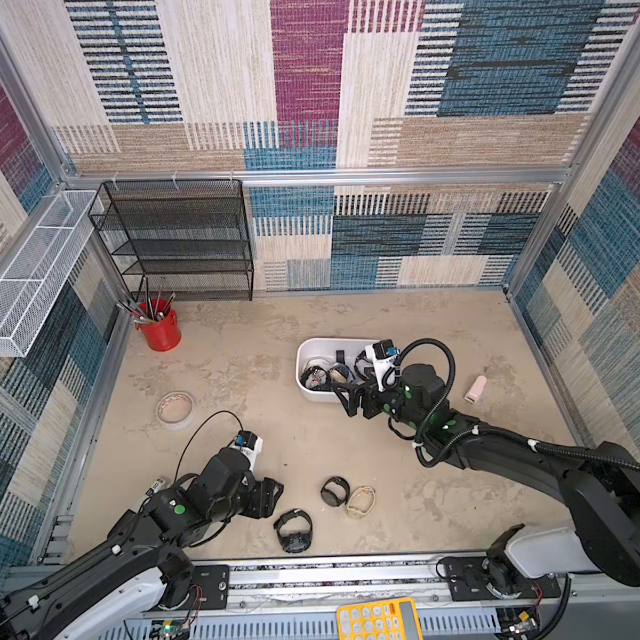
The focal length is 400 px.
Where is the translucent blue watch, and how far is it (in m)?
(339, 374), 0.981 m
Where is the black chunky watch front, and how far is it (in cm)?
(295, 541), 76.2 cm
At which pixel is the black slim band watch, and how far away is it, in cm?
(335, 491), 86.2 cm
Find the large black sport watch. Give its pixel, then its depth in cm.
(314, 377), 102.3 cm
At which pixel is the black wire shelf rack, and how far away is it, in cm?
(187, 239), 111.8 cm
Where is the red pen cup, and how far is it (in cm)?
(163, 334), 110.0 cm
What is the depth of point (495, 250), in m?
1.171
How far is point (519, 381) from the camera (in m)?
1.030
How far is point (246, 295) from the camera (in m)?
1.091
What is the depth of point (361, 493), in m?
0.854
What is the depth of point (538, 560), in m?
0.597
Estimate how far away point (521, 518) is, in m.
0.826
